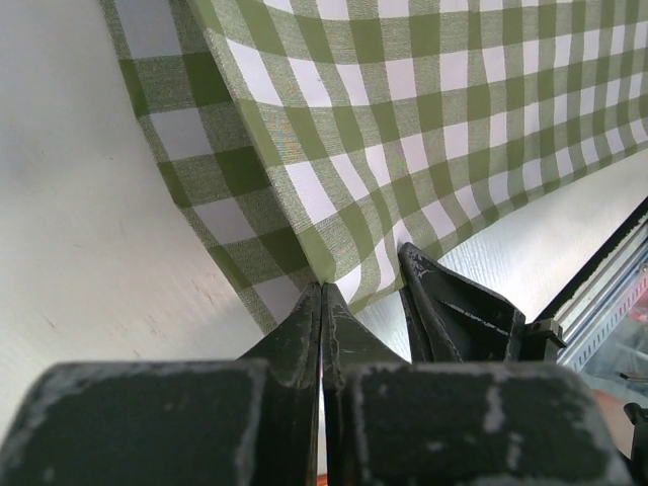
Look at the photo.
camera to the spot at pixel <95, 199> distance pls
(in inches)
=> 7.4
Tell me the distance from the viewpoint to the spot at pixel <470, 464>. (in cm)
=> 2.9
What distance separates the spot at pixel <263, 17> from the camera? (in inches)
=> 7.2
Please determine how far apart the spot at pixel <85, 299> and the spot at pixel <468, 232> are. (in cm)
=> 26.6
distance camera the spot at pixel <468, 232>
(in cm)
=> 31.6
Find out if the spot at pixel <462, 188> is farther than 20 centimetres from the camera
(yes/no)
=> yes
